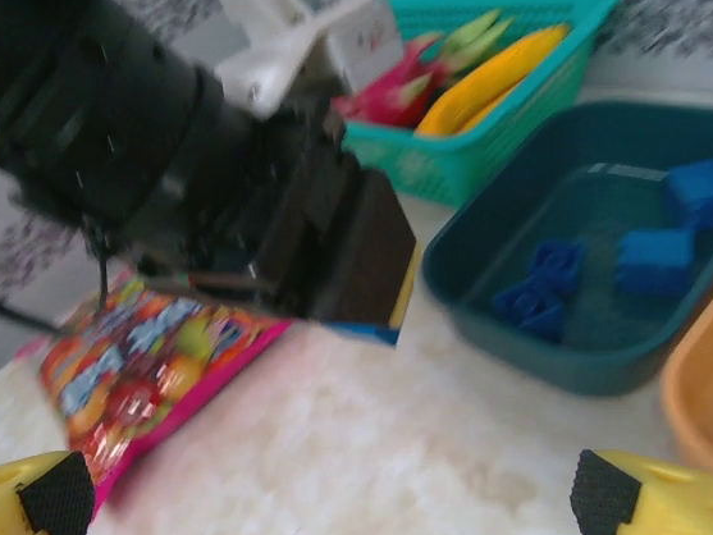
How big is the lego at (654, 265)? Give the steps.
Real size ≈ 4.5 cm
Edges: (654, 229), (654, 295)
Apparent size = 295 - 229 = 66 px
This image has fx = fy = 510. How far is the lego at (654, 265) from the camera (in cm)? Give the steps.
Depth = focal length * real size / apparent size = 510 * 4.5 / 66 = 34.8 cm
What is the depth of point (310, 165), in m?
0.144
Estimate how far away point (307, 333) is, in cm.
44.4
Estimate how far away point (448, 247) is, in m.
0.374
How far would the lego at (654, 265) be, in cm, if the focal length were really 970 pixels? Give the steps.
Depth = focal length * real size / apparent size = 970 * 4.5 / 66 = 66.1 cm
